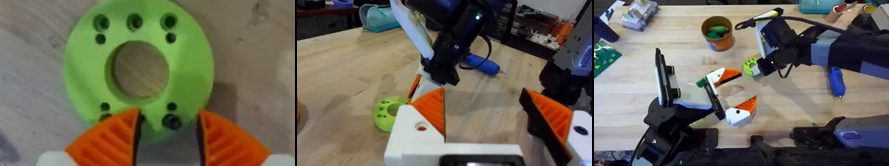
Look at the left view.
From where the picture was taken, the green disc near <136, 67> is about 218 mm away.
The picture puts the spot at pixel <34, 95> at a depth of 228 mm.
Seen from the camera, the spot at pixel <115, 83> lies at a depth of 216 mm.
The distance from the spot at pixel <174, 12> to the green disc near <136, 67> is 46 mm.
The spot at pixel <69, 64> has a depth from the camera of 197 mm.
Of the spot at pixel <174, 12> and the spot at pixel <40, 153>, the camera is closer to the spot at pixel <174, 12>.
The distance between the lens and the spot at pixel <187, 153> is 227 mm.
